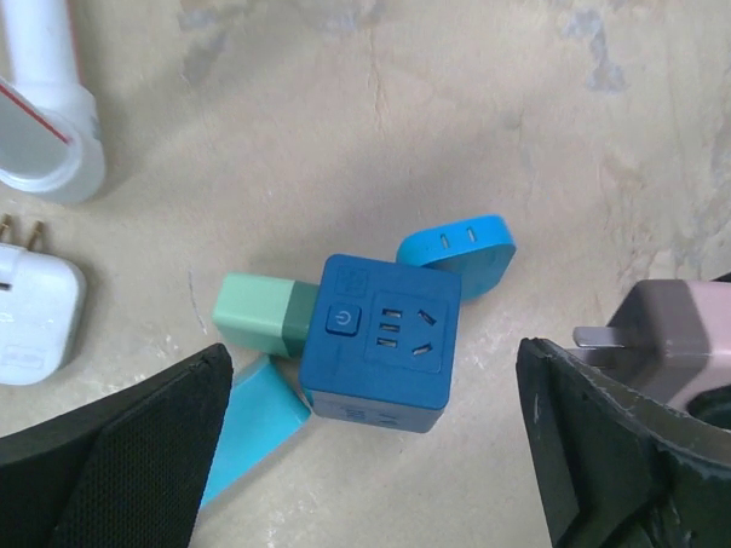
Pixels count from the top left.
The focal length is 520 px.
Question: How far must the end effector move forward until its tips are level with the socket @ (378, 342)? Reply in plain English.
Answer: Approx. 3.3 cm.

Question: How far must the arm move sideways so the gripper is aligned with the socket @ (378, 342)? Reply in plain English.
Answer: About 0.4 cm to the left.

